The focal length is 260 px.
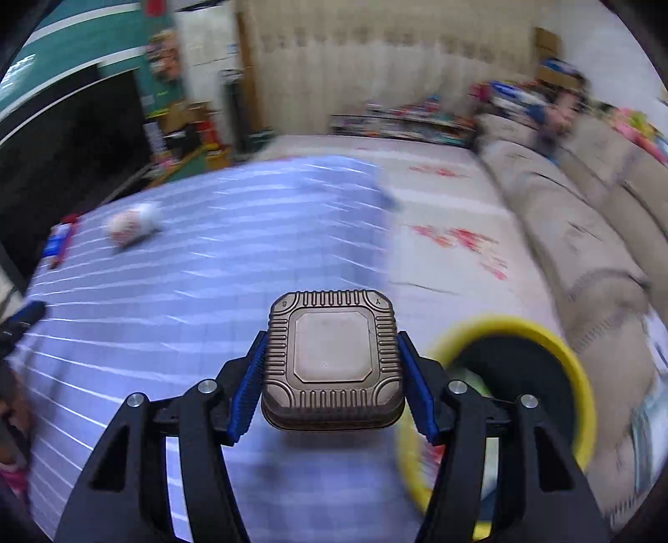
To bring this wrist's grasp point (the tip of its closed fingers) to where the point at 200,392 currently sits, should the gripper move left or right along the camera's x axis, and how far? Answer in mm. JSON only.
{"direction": "left", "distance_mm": 43}

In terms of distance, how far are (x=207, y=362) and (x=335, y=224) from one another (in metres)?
0.18

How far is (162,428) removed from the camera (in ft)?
0.18

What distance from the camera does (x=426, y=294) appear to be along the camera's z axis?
32.53 inches

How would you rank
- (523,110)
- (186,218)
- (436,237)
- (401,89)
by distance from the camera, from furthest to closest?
(401,89), (523,110), (436,237), (186,218)

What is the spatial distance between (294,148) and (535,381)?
2172mm

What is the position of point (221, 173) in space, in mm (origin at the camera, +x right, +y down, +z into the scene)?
(-160, -146, 329)

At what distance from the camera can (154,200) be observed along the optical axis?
1.054ft

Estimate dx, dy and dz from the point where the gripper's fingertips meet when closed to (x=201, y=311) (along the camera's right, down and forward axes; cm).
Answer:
(-11.1, -0.4, 6.7)

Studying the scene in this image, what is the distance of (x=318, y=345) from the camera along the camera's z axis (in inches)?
3.95

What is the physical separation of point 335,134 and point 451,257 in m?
1.78

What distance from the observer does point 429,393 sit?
71mm

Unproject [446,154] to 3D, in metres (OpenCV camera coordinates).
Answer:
(0.906, -0.936, 1.725)

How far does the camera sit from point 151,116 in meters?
1.32

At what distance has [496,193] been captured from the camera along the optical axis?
132.4cm

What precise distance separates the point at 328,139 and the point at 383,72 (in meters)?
0.95

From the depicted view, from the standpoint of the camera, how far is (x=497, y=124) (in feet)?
4.37

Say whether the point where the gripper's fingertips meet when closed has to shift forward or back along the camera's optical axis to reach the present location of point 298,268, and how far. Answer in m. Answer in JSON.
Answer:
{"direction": "forward", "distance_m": 0.095}

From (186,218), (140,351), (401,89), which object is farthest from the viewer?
(401,89)

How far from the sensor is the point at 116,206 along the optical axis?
0.33 metres

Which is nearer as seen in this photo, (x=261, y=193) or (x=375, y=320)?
(x=375, y=320)

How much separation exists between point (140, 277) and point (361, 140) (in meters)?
2.10

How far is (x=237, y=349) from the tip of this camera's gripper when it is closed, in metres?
0.08

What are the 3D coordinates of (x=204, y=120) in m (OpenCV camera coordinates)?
(-1.105, -1.328, 1.739)

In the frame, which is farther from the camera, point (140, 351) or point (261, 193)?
point (261, 193)

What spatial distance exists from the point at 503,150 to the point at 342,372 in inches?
70.42

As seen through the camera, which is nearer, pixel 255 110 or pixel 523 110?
pixel 523 110
